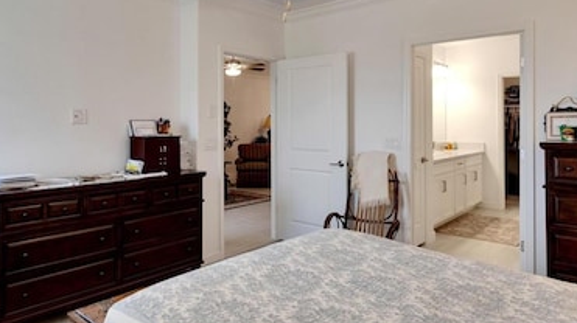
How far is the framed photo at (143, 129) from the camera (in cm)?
379.1
